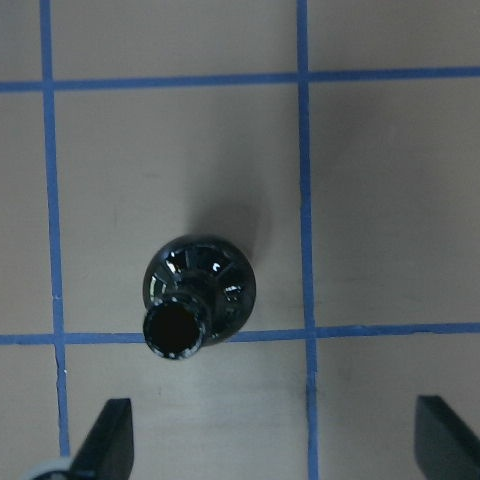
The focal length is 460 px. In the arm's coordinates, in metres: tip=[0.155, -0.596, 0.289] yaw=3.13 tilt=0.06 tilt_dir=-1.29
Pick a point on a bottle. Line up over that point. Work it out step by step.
Bottle: pixel (186, 310)
Going straight down, the gripper lands at: (253, 288)
Offset right in the image ≈ -0.033 m
Offset up in the image ≈ 0.027 m (measured parallel to the ground, though from here the point appears below the landing spot)
Image right, in the arm's axes = (cos(yaw), sin(yaw)) = (cos(3.13), sin(3.13)) = (-1.000, 0.012)
Image up, in the arm's axes = (-sin(yaw), cos(yaw)) = (-0.012, -1.000)
Move = offset right * image right + offset up * image up = -0.033 * (-1.000, 0.012) + 0.027 * (-0.012, -1.000) = (0.033, -0.027) m
Target = tip + move = (0.155, -0.596) + (0.033, -0.027) = (0.188, -0.623) m
Length of the move = sqrt(0.033^2 + (-0.027)^2) = 0.043 m
Lined up already (within 0.02 m)? 0.043 >= 0.02, so no
